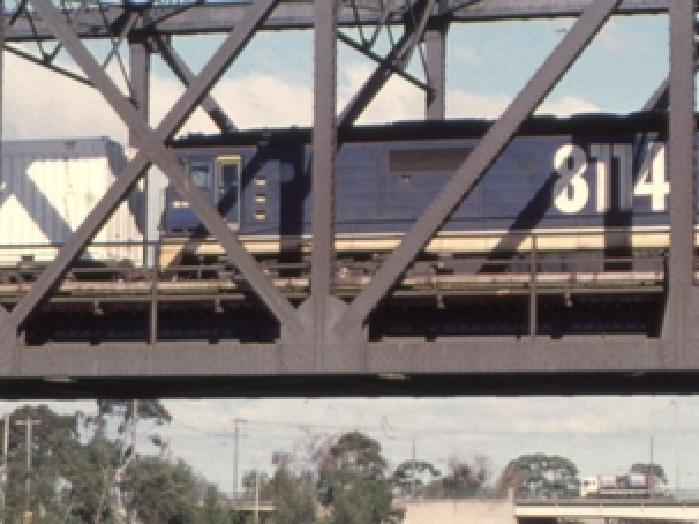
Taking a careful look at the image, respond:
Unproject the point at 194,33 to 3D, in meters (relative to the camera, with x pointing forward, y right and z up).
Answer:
(46.87, -3.84, 5.70)

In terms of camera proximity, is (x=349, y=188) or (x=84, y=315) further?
(x=349, y=188)

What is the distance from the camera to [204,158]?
1956 inches

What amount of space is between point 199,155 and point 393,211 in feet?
18.0

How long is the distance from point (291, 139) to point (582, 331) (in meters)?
15.1

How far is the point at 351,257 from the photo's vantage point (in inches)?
1886

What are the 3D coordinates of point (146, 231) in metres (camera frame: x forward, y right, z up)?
(51.86, -5.56, 0.83)

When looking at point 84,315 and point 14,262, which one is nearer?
point 84,315

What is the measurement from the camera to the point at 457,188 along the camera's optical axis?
30991 mm

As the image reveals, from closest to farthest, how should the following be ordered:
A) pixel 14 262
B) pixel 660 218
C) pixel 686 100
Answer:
pixel 686 100, pixel 660 218, pixel 14 262

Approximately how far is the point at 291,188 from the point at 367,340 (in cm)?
1636

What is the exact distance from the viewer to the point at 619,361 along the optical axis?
31538mm

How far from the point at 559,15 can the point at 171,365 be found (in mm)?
16216

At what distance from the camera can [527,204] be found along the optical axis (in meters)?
47.0

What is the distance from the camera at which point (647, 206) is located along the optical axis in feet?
149

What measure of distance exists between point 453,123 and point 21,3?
1143 cm

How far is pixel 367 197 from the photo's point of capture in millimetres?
48620

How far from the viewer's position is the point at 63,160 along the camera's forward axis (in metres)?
54.9

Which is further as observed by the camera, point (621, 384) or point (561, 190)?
point (561, 190)

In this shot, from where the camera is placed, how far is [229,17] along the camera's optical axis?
154ft

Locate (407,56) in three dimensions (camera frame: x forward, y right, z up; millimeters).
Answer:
(43650, 1350, 4799)

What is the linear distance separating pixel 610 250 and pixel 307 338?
13.6 metres

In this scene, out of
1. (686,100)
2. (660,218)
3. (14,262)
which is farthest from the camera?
(14,262)
